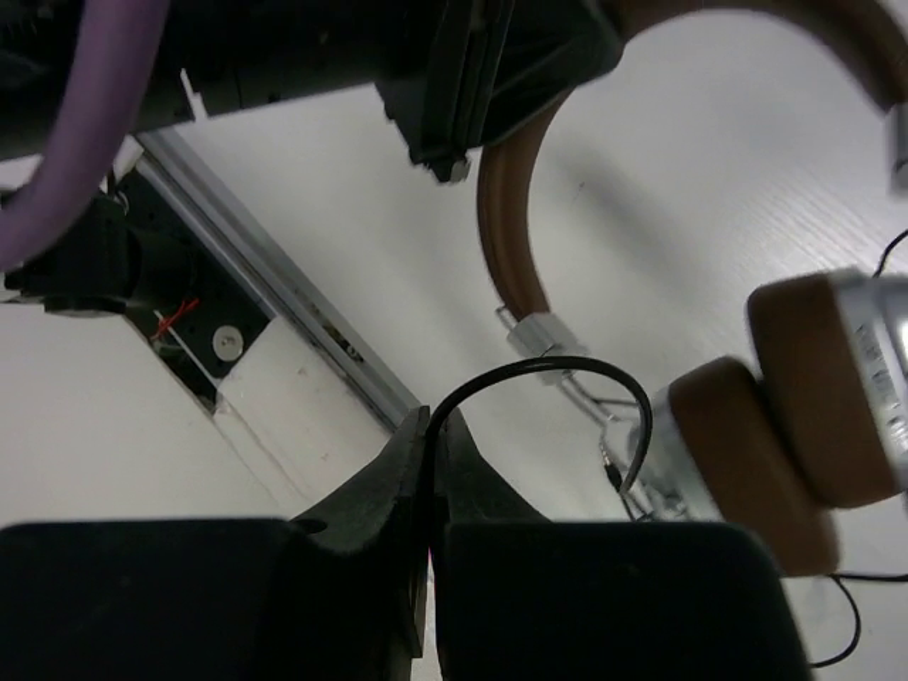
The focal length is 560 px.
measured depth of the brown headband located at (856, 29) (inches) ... 6.1
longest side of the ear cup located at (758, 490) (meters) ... 0.071
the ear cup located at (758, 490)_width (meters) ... 0.025
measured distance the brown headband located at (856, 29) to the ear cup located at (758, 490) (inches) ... 5.3
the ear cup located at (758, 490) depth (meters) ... 0.169
